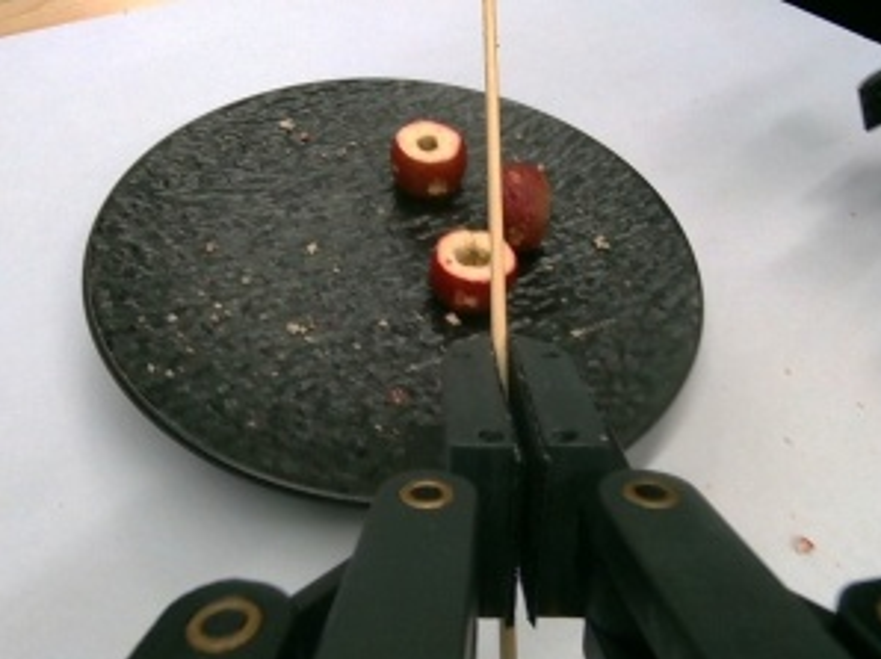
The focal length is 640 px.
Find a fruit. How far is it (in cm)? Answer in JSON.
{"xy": [427, 143], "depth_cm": 25.3}
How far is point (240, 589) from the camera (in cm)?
6.1
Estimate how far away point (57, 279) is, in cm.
22.6
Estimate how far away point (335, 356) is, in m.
0.20
